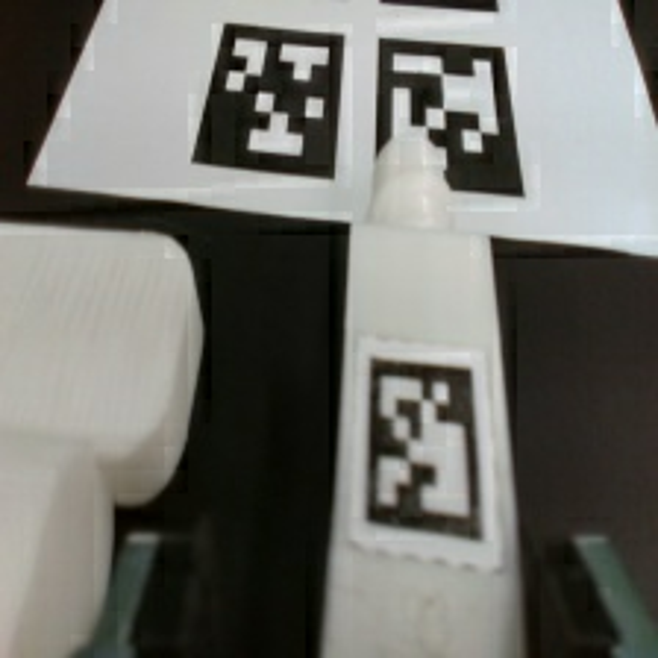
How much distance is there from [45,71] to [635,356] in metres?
0.204

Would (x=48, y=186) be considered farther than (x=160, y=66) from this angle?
No

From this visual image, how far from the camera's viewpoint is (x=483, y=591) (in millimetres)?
75

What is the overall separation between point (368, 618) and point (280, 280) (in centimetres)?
7.4

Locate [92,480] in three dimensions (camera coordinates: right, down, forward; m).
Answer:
(-0.047, 0.017, 0.091)

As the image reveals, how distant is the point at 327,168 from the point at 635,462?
9.9cm

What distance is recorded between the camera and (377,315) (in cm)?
9.4

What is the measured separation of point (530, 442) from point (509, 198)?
0.168 feet

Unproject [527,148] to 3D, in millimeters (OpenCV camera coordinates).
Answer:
(65, -33, 157)

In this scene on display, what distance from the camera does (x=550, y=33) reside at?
18.2cm

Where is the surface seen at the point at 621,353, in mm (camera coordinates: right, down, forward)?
(78, 5, 127)

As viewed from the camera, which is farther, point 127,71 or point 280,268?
point 127,71

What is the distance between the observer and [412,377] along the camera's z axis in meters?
0.089

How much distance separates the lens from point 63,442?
0.088 m

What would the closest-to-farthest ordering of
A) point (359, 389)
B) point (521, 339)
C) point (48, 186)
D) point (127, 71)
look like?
point (359, 389), point (521, 339), point (48, 186), point (127, 71)

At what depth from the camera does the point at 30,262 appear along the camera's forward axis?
11.1 centimetres

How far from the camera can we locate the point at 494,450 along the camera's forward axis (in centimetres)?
8.4

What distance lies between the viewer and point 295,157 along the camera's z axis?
15.6 centimetres

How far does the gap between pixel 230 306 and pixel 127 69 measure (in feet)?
0.266

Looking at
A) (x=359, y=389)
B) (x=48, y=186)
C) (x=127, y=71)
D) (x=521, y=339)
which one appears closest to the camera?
(x=359, y=389)

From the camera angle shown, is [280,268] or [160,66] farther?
[160,66]

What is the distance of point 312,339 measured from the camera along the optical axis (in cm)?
12.9
